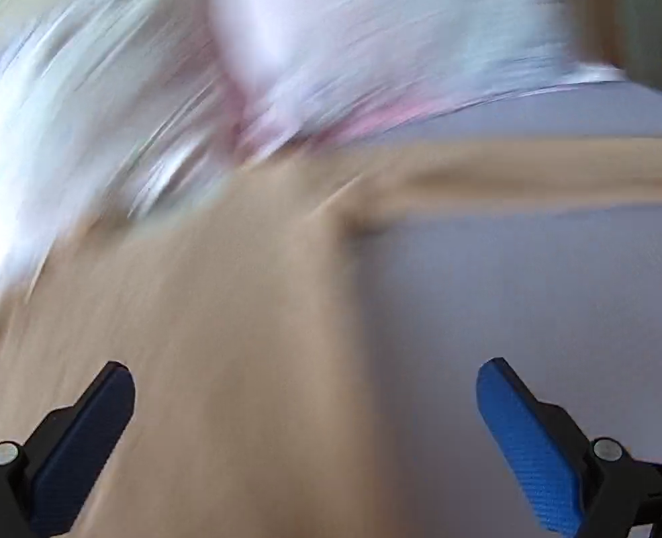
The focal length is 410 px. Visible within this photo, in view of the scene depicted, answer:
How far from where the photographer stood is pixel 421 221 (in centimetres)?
34.9

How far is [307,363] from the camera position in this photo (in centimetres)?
25.7

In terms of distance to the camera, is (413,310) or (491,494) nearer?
(491,494)

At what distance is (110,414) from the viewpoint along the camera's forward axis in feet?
0.292

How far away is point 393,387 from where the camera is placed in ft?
0.737

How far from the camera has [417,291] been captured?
28.3 centimetres

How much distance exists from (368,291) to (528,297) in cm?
11.3

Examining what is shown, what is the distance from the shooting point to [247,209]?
1.469 feet

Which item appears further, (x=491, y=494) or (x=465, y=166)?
(x=465, y=166)

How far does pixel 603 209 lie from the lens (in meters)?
0.283

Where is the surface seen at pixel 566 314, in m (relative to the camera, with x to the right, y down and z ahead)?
(0.144, 0.028, 0.222)

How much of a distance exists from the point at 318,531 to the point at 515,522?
8.9 centimetres

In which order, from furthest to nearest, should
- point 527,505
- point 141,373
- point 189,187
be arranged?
point 189,187, point 141,373, point 527,505

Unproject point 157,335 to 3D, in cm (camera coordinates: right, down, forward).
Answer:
(-14.2, 5.6, 31.6)

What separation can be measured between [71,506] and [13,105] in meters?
0.660

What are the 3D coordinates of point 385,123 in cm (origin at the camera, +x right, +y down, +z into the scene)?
(7.4, -19.1, 51.9)

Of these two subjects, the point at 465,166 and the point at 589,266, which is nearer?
the point at 589,266

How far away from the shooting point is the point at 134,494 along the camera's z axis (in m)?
0.199

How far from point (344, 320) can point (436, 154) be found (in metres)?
0.256

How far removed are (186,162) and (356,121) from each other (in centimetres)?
23.1

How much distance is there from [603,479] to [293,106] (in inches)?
20.25

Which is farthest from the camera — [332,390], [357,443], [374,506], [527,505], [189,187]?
[189,187]

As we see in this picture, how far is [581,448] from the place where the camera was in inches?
2.65
